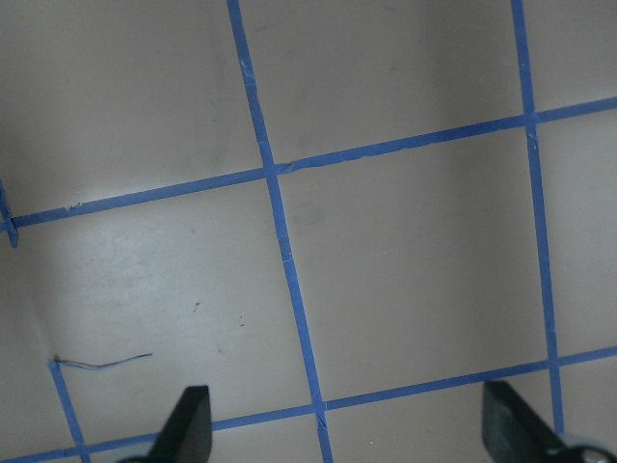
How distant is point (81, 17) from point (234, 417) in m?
0.40

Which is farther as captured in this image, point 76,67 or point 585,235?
point 585,235

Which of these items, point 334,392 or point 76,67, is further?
point 334,392

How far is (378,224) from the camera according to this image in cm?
42.0

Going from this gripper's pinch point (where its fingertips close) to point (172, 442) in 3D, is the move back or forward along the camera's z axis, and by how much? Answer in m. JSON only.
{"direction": "back", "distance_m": 0.049}

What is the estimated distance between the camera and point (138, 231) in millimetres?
416

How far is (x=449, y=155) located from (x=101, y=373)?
39.8cm

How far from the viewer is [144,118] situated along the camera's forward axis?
1.301 ft

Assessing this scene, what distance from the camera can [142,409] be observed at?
450mm

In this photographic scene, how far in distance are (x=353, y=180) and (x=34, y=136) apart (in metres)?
0.29

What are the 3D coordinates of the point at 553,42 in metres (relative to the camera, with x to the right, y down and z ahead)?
(0.212, -0.164, 0.392)

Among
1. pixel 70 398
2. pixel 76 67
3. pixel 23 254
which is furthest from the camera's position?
pixel 70 398

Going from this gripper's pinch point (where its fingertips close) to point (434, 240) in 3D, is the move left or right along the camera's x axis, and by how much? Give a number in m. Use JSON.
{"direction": "right", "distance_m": 0.103}

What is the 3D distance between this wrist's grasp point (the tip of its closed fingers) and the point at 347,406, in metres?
0.32

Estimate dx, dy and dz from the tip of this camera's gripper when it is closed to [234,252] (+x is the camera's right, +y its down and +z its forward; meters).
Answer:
(-0.086, -0.038, 0.262)

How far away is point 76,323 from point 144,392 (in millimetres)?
95

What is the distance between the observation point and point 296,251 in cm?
42.3

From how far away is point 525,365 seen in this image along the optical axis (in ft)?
1.48

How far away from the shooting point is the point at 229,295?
430mm

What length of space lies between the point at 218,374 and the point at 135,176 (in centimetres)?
20.9

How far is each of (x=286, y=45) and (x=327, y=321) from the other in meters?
0.26

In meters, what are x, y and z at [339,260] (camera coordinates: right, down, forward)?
(0.024, 0.031, 0.426)

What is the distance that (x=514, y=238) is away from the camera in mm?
425

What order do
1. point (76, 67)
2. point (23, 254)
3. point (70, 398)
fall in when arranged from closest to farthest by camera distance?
point (76, 67), point (23, 254), point (70, 398)

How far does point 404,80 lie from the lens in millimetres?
396

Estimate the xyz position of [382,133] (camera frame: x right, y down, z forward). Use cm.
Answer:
(6.2, -8.6, 40.4)

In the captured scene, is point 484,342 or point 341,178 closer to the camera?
point 341,178
